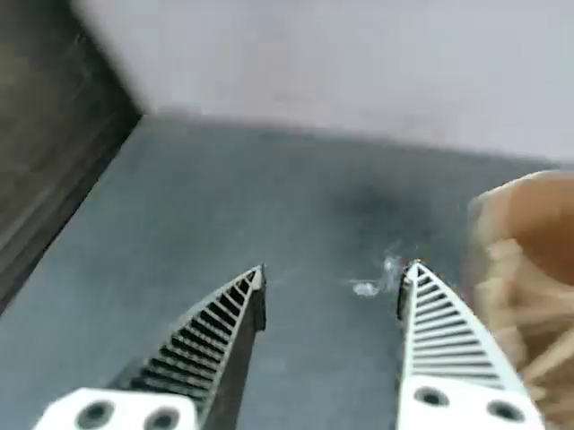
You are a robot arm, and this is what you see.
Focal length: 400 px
Q: Tell me if the spot at [123, 271] is nearer to the camera than 110 cm.
A: Yes.
Q: From the camera, how far is the spot at [161, 146]?
A: 56.0 cm.
Q: Distance from the spot at [123, 271] to the spot at [133, 14]?
A: 29.1 cm.
Q: Roughly how much farther back than the spot at [208, 246] is the spot at [197, 129]?
A: 11.6 cm.
Q: What's the range from the camera to the spot at [422, 65]?
A: 39.8 cm.
Q: Is the camera more than 20 cm away from the spot at [347, 378]?
A: Yes.
Q: The spot at [347, 378] and the spot at [197, 129]: distance?
A: 38.3 cm.
Q: is the camera less than 98 cm away from the spot at [133, 14]
A: Yes.
